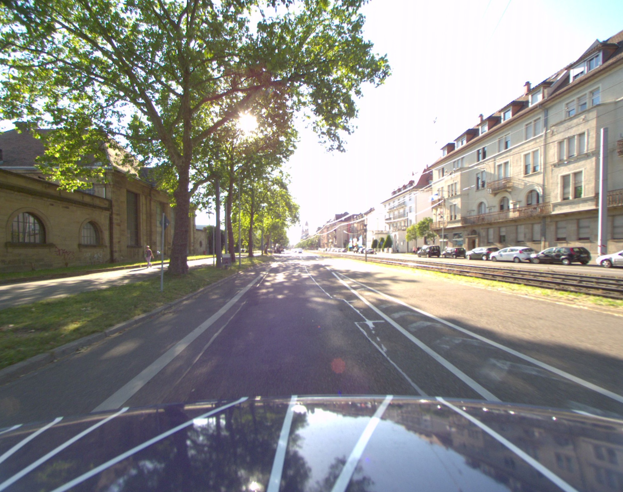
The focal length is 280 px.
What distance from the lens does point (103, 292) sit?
971cm

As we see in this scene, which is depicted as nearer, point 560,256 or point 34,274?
point 34,274

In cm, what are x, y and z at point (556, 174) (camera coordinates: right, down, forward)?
(2254, -653, 2793)

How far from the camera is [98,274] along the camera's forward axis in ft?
52.1

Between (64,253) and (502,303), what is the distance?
2363cm

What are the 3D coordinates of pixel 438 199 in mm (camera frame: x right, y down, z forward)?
(21236, -7766, 49672)

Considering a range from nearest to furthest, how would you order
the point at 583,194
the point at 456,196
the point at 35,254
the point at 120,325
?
the point at 120,325 → the point at 35,254 → the point at 583,194 → the point at 456,196

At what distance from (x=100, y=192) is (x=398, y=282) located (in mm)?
24360

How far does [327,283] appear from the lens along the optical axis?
13408 millimetres

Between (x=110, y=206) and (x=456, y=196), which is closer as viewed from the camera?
(x=110, y=206)

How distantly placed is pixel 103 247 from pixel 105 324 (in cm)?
1936

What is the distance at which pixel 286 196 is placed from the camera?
45.1 m

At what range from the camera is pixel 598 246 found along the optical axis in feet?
70.1

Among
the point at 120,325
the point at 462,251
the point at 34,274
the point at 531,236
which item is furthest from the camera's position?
the point at 462,251

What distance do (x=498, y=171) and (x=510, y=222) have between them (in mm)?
6579

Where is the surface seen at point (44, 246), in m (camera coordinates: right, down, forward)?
(-16.17, 0.06, 15.96)

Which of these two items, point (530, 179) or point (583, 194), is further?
point (530, 179)

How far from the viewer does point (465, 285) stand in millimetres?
10916

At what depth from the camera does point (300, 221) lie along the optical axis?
73.6 metres

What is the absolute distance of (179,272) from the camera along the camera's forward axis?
13344 millimetres

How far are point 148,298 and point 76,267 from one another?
14.3m

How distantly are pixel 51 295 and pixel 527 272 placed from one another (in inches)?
871

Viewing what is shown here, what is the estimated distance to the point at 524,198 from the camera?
32422 millimetres
